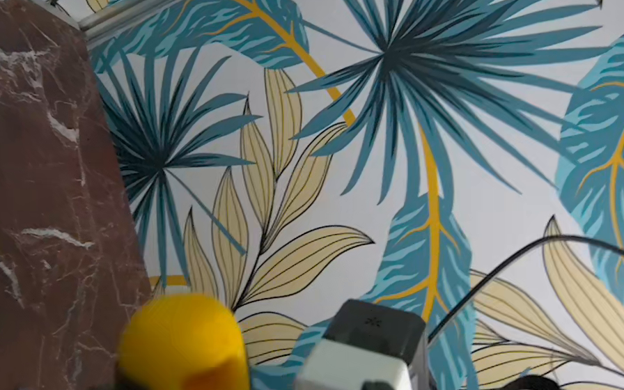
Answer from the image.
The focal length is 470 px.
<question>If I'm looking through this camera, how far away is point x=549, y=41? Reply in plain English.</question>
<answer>70.6 centimeters, roughly.</answer>
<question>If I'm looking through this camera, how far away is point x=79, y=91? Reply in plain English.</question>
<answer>65.8 centimeters, roughly.</answer>
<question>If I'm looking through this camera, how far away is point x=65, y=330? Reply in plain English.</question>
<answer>48.6 centimeters, roughly.</answer>
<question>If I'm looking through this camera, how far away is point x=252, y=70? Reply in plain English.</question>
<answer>75.9 centimeters, roughly.</answer>
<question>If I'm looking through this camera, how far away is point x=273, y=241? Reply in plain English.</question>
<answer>75.1 centimeters, roughly.</answer>
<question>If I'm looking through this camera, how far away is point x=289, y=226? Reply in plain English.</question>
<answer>74.8 centimeters, roughly.</answer>
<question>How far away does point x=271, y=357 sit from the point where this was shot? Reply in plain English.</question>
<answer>I'd estimate 75.1 centimeters.</answer>
